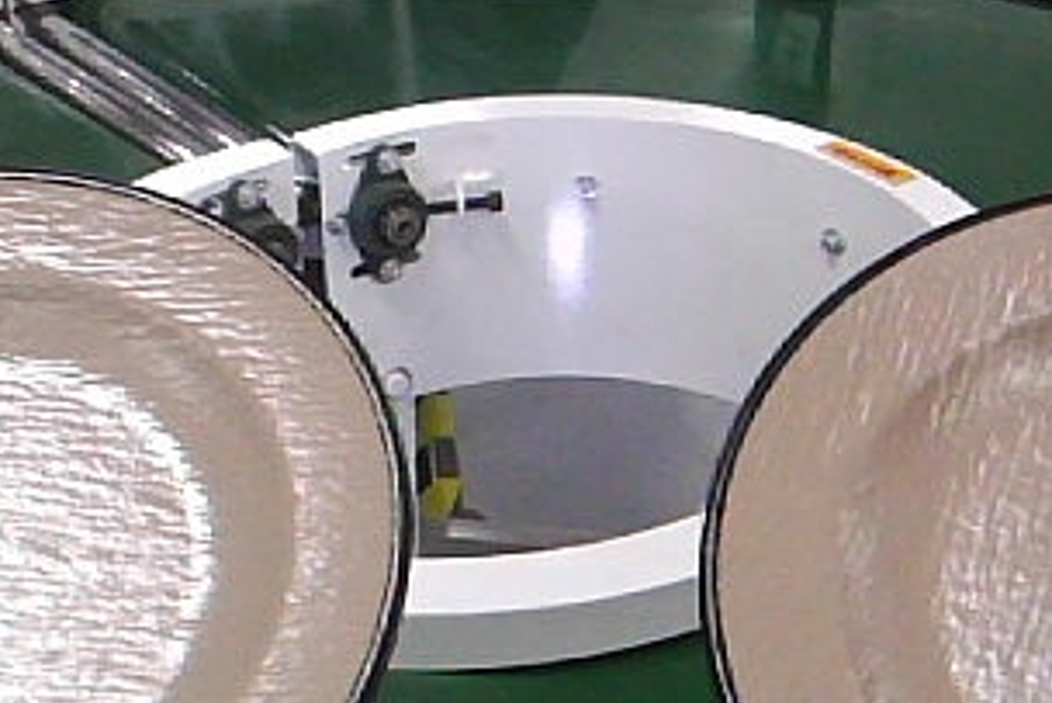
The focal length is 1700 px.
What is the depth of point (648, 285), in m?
1.324
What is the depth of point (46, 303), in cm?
46.9
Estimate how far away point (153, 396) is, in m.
0.461
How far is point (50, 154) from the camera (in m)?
1.331
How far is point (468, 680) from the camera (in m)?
0.765
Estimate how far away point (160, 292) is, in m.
0.468
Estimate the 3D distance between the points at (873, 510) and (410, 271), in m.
0.900
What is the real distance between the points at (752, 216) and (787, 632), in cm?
88.2
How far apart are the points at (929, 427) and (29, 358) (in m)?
0.243
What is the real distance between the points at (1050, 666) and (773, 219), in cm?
86.5
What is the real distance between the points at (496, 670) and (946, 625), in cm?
39.1
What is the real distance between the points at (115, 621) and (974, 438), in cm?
22.2
